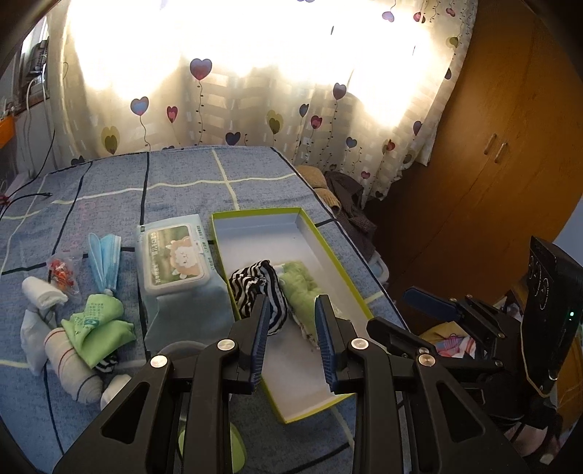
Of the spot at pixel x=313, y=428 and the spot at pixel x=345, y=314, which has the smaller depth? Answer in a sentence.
Looking at the spot at pixel x=313, y=428 and the spot at pixel x=345, y=314, the camera sits closer to the spot at pixel x=313, y=428.
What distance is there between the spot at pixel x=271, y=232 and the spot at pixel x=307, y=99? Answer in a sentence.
The segment joining the spot at pixel x=271, y=232 and the spot at pixel x=307, y=99 has a length of 0.458 m.
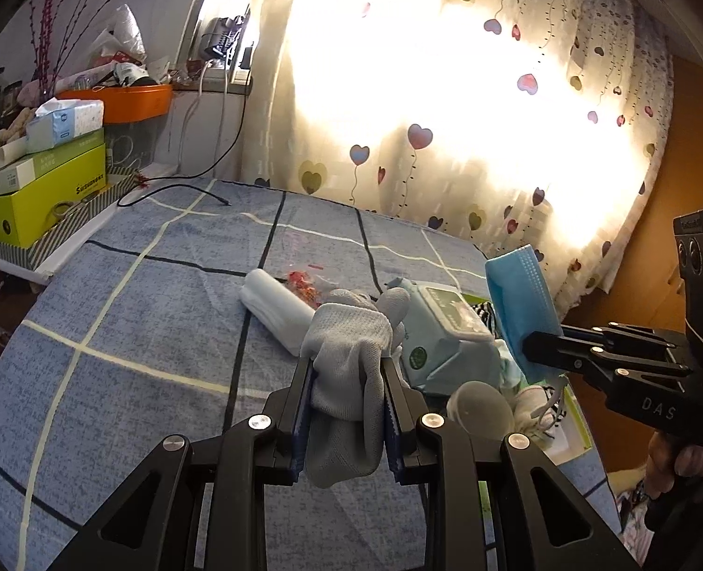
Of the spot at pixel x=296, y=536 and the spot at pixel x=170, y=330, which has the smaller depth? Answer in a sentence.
Looking at the spot at pixel x=296, y=536 and the spot at pixel x=170, y=330, the camera sits closer to the spot at pixel x=296, y=536.
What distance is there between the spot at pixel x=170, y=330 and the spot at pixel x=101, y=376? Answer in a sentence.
The segment joining the spot at pixel x=170, y=330 and the spot at pixel x=101, y=376 has a length of 0.088 m.
